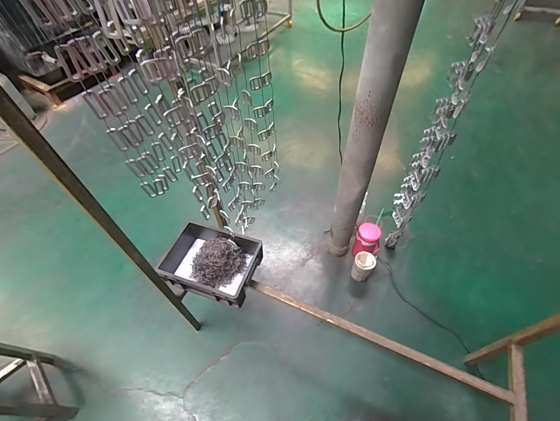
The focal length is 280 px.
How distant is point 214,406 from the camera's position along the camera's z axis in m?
1.15

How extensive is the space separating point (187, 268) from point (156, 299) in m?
0.41

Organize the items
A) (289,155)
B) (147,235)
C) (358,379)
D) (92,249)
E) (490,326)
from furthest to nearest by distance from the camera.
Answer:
(289,155), (147,235), (92,249), (490,326), (358,379)

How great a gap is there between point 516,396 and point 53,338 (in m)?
1.91

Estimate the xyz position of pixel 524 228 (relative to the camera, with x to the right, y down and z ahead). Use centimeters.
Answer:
(136.9, 10.2, 156.8)

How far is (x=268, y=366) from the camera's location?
124.1cm

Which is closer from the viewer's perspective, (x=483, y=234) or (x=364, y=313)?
(x=364, y=313)

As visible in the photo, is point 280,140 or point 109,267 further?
point 280,140

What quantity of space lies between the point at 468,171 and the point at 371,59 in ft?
5.52

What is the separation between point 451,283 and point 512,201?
29.04 inches

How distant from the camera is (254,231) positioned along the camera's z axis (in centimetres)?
175.6

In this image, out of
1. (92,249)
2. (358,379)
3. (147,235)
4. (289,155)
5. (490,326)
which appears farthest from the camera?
(289,155)

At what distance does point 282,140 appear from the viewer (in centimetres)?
249.4

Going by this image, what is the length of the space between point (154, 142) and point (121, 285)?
1161 mm

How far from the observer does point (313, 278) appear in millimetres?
1534

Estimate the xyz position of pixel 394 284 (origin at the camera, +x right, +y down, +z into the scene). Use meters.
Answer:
(0.594, 0.381, 1.448)

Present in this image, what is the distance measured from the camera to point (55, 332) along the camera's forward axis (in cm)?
138.3

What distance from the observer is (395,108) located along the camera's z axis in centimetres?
234.6

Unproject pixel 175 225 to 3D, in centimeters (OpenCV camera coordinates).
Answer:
(-66.6, 9.2, 177.7)

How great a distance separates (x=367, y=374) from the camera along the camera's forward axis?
3.873 ft

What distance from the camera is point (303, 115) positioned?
2613 millimetres

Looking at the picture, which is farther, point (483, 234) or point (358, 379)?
point (483, 234)

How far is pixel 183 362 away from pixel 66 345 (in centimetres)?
60.3
